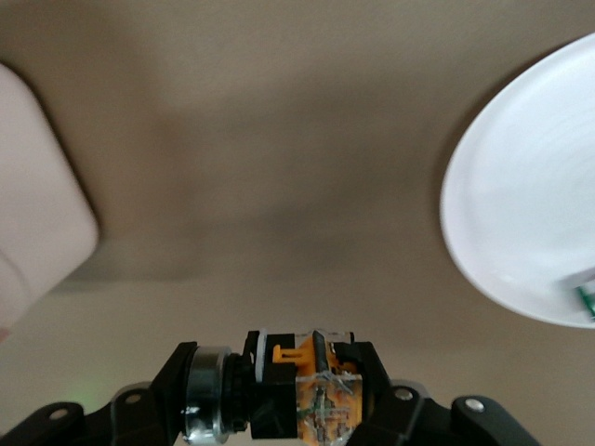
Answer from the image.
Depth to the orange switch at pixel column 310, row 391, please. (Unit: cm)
Approx. 12.4 centimetres.
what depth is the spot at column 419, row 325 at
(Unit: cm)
Approx. 30.1 centimetres.
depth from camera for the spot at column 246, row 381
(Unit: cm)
Approx. 12.6 centimetres.
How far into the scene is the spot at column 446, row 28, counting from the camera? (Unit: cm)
Approx. 19.9 centimetres.
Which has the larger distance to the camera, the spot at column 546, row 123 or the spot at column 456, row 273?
The spot at column 456, row 273.
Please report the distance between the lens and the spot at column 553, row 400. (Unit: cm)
Approx. 29.8 centimetres.
